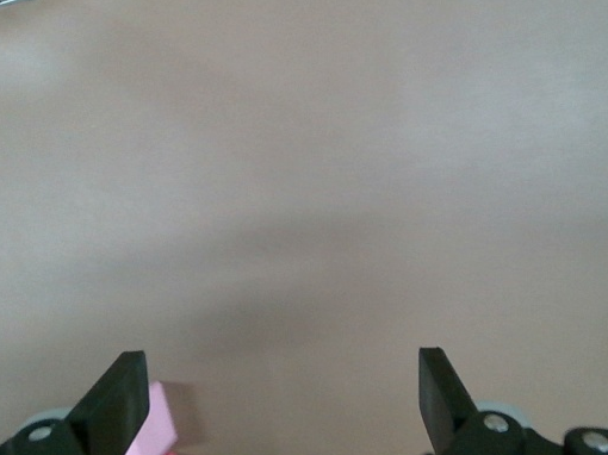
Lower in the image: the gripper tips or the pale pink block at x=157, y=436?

In the image, the pale pink block at x=157, y=436 appears lower than the gripper tips.

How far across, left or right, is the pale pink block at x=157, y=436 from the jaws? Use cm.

14.0 cm to the left, approximately.

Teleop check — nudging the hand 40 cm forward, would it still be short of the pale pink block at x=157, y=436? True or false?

false

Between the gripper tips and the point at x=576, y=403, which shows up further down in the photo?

In the photo, the point at x=576, y=403 appears further down.

